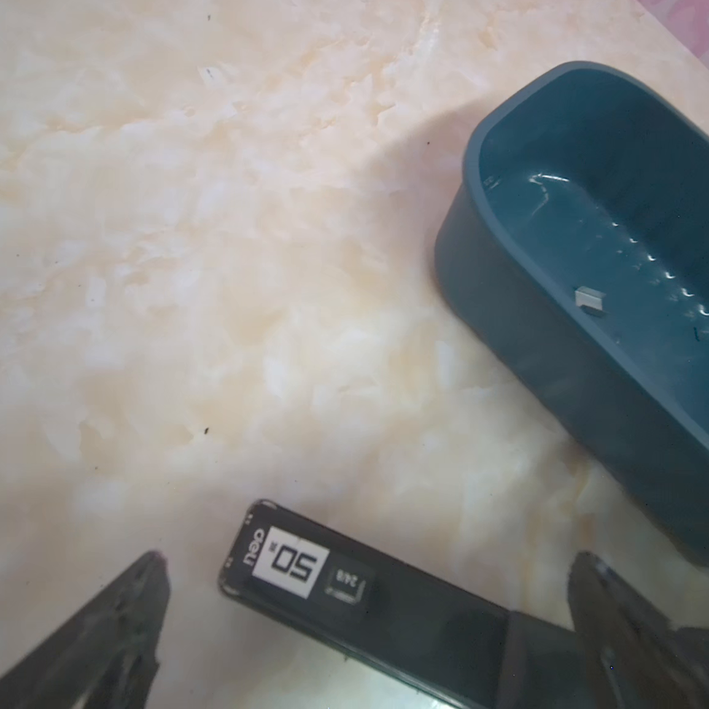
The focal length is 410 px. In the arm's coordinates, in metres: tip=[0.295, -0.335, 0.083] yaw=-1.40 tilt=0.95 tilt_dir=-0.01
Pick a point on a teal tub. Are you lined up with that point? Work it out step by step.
Teal tub: at (492, 329)
Spot straight below the gripper: (325, 573)
Gap right in the picture ≈ 0.078 m
Gap up in the picture ≈ 0.096 m
Picture right, in the arm's axes = (cos(yaw), sin(yaw)) = (cos(-1.40), sin(-1.40)) = (0.170, -0.985)
Picture up, in the arm's axes = (-sin(yaw), cos(yaw)) = (0.985, 0.170)
Move = gap right × picture right + gap up × picture up = 0.078 × (0.170, -0.985) + 0.096 × (0.985, 0.170) = (0.108, -0.061) m
Target = tip + move = (0.295, -0.335) + (0.108, -0.061) = (0.403, -0.396) m
Distance to move = √(0.108² + (-0.061)²) = 0.124 m
Lined up (within 0.02 m)? 0.124 ≥ 0.02, so no
